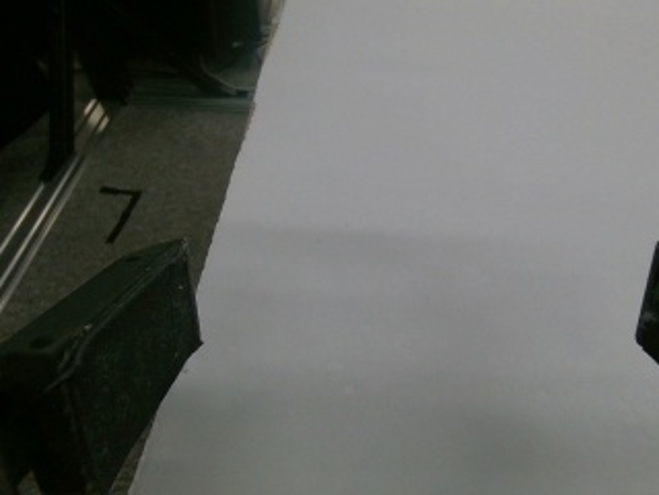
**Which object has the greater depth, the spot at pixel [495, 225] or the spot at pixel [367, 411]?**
The spot at pixel [495, 225]

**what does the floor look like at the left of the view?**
it's a dark grey, carpet-like floor with a black tape mark and a shiny metal rail.

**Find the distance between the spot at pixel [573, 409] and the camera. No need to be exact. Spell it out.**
One hundred twenty-seven millimetres

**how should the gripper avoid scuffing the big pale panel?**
keep the jaws clear of its flat face and move slowly near its edge.

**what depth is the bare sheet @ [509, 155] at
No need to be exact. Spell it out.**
One hundred ninety-seven millimetres

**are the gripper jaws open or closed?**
wide open

